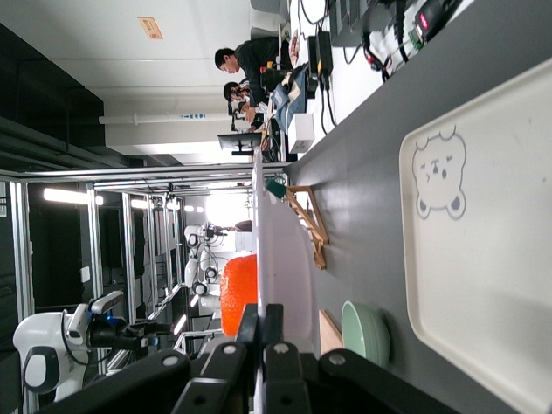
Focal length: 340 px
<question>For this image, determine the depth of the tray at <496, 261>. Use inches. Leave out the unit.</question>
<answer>11.9</answer>
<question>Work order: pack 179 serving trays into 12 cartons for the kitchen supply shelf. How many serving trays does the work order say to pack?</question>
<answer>The work order says to pack 179 serving trays.</answer>
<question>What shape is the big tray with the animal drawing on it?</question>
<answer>Rectangular with rounded corners</answer>
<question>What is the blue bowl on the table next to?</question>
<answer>The bowl is pale green, not blue.</answer>
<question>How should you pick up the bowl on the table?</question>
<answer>Grip it gently by the rim and keep it level while lifting.</answer>
